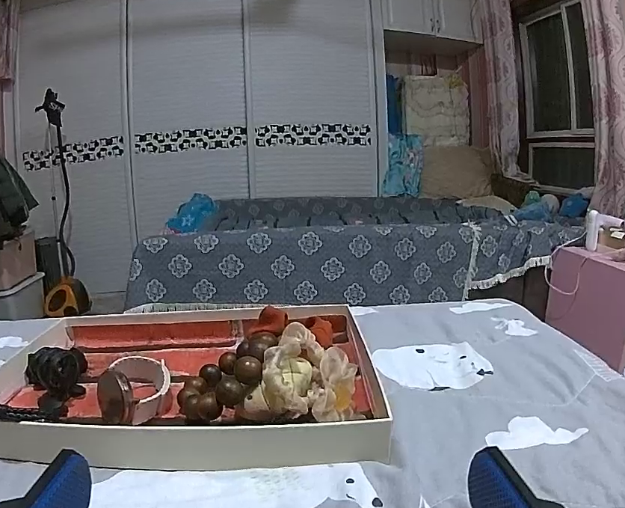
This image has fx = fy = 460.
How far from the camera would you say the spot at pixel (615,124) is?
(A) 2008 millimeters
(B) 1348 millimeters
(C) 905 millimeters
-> A
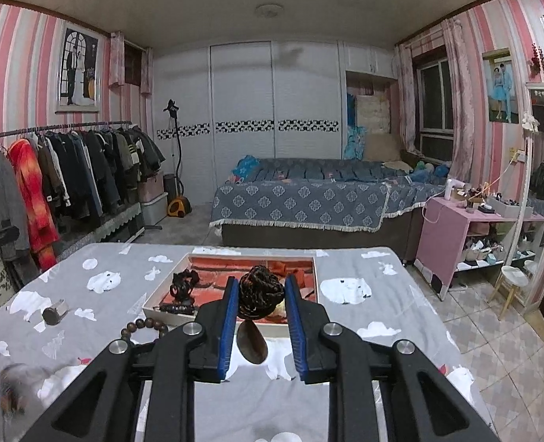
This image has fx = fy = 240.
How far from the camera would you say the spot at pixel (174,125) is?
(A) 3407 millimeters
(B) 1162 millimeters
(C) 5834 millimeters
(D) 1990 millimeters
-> A
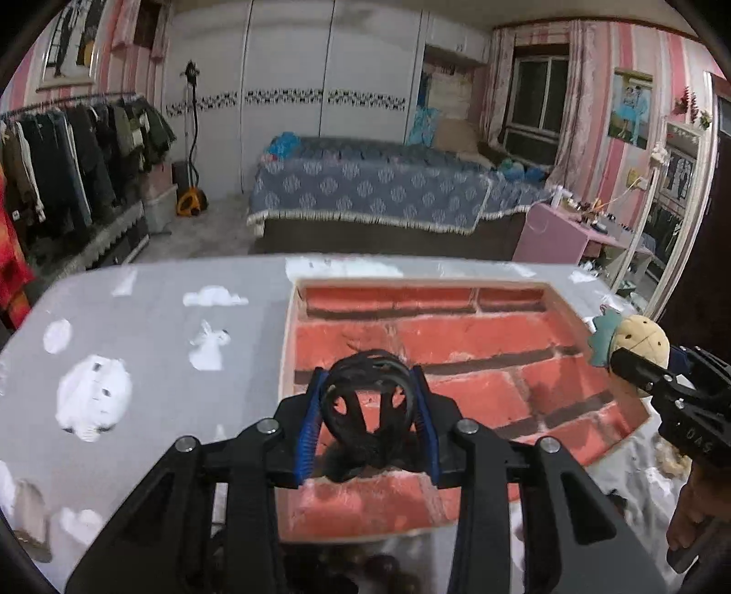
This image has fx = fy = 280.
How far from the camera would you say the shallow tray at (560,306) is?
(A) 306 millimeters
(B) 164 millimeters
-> A
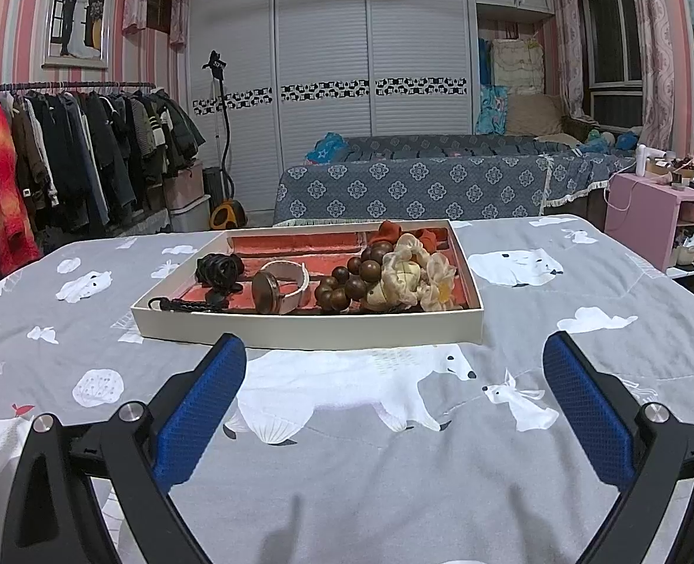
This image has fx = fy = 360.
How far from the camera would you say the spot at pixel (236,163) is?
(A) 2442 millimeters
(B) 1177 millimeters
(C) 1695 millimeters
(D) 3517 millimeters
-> D
